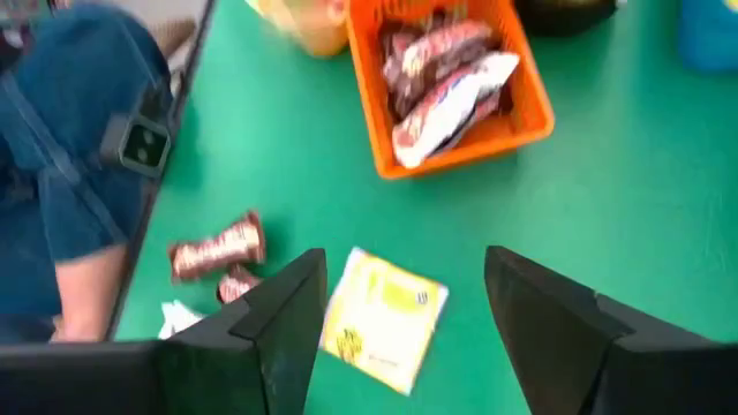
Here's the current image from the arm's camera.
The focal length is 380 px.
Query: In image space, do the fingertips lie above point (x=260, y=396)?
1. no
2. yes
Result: 2. yes
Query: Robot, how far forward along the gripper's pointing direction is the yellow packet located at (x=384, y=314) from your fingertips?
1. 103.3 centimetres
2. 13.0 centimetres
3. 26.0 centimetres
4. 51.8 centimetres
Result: 2. 13.0 centimetres
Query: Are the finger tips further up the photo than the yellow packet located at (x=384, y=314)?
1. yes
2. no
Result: 1. yes
